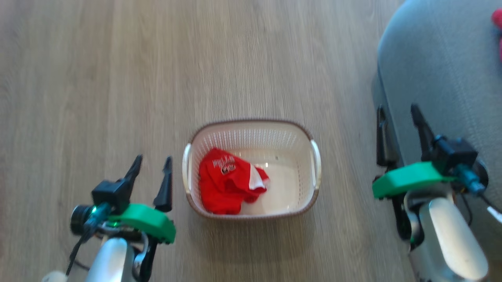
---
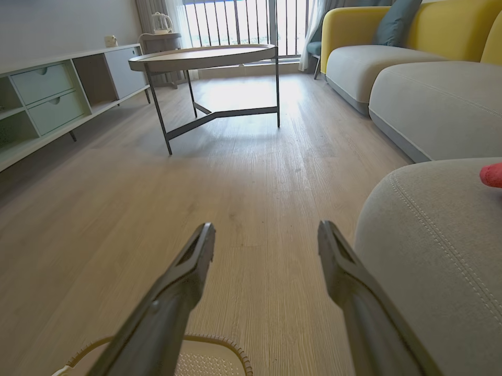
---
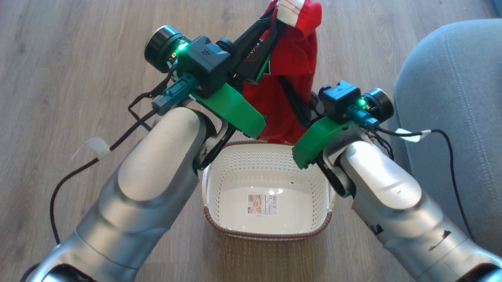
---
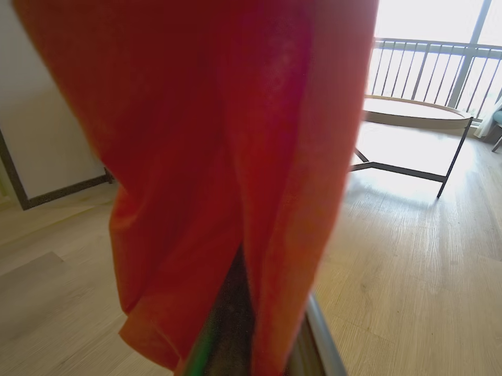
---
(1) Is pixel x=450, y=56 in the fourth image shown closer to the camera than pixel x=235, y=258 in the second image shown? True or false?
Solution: False
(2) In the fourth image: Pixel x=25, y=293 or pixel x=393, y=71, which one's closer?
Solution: pixel x=25, y=293
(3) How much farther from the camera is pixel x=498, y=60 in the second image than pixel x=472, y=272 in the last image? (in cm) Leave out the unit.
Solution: 28.3
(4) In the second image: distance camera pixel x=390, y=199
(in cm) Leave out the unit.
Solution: 38.9
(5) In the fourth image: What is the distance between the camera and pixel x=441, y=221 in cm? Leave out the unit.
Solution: 113.1
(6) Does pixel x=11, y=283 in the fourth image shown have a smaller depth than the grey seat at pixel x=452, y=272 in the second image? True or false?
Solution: False
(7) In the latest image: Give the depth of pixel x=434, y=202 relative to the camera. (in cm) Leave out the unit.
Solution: 129.1
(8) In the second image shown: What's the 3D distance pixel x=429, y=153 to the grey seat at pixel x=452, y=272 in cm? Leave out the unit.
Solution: 78.4
